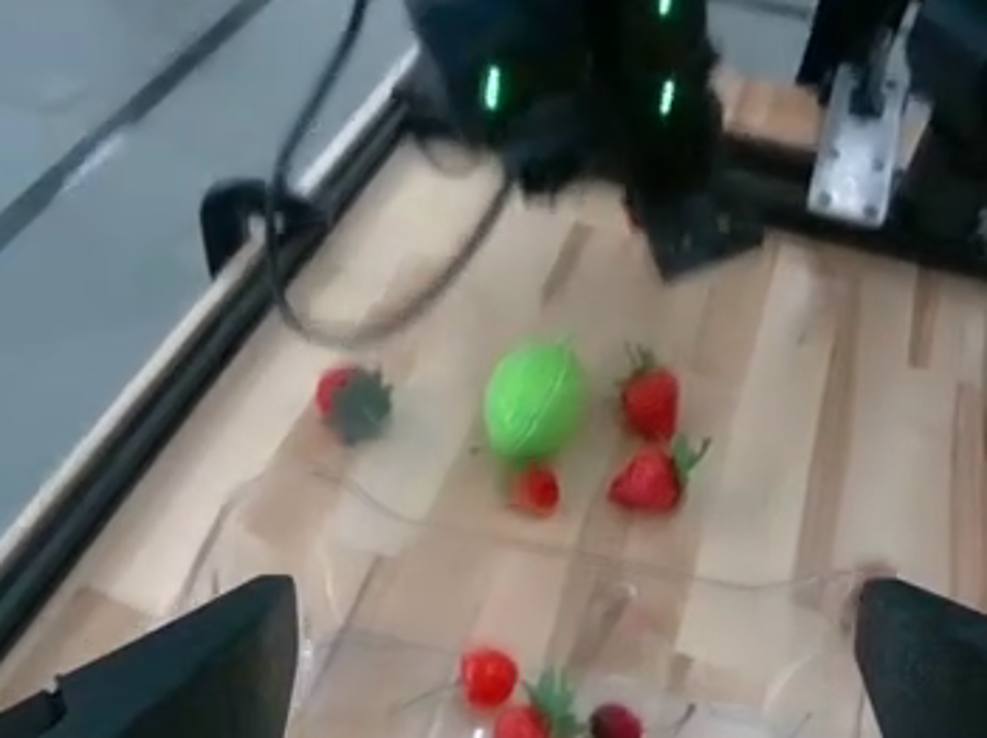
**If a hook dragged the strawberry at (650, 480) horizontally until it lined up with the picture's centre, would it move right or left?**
Left.

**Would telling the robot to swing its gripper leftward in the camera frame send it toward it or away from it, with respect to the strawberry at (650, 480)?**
Away from it.

